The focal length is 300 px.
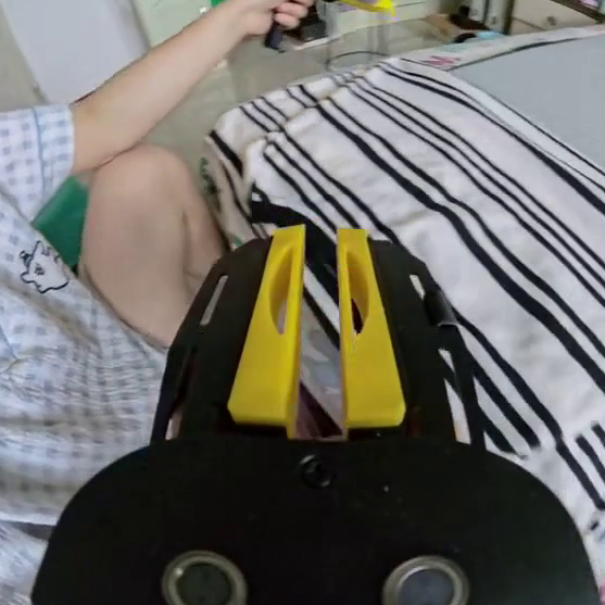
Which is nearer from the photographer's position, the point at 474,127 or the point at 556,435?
the point at 556,435

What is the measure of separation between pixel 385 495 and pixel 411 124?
359mm

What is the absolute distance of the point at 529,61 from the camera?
0.377 m

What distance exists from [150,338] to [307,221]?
0.330 metres

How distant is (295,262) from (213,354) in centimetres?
4.3

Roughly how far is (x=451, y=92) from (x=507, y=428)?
15.22 inches

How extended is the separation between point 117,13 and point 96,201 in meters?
2.318

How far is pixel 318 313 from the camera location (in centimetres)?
24.6

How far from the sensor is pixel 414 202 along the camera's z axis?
0.827 ft

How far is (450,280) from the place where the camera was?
0.219 meters

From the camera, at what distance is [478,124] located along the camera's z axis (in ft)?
0.903

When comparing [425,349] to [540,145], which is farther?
[540,145]

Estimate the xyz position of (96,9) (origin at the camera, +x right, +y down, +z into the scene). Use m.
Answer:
(-1.528, -1.900, 1.171)

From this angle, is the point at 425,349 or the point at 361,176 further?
the point at 361,176

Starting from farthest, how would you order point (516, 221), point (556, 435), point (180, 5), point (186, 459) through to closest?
point (180, 5)
point (516, 221)
point (556, 435)
point (186, 459)

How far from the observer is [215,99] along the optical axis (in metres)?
1.400

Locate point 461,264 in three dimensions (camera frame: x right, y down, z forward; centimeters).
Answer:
(12.6, -2.6, 22.2)

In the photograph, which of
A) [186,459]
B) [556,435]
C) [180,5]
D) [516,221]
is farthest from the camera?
[180,5]

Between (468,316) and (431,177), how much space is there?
142 mm

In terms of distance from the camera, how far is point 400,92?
0.324m

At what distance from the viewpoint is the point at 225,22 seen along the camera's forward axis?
0.829 feet

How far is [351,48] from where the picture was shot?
1476 mm

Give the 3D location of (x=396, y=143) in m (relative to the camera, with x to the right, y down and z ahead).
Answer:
(0.102, -0.167, 0.286)
